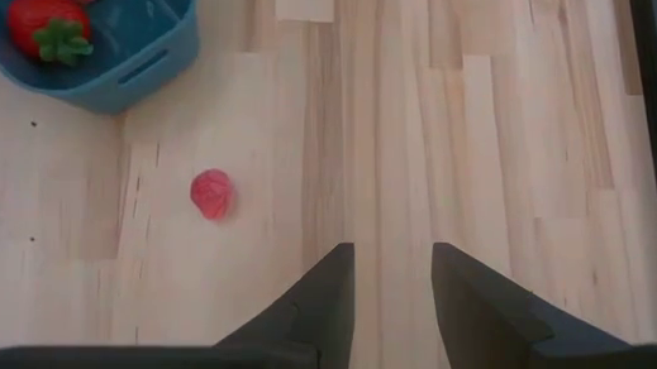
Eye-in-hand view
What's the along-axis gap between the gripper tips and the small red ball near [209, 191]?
12.9 centimeters.
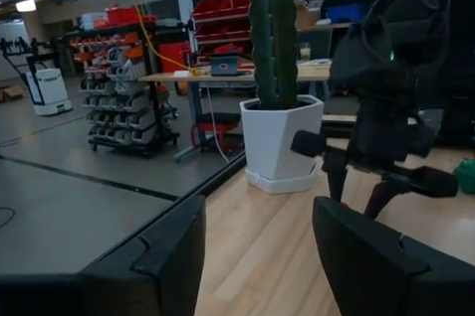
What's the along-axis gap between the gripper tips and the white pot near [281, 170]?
38.7 centimeters.
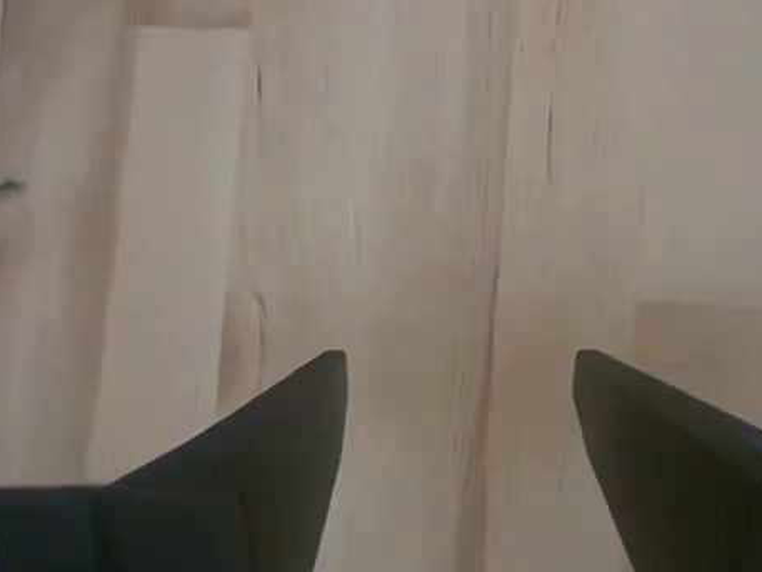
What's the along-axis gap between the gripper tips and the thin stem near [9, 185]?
9.9 centimeters.
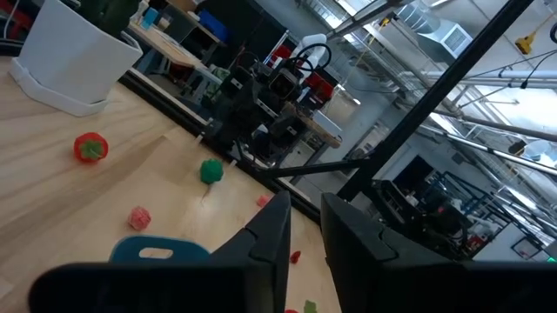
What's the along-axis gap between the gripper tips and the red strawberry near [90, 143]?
25.8 centimeters.
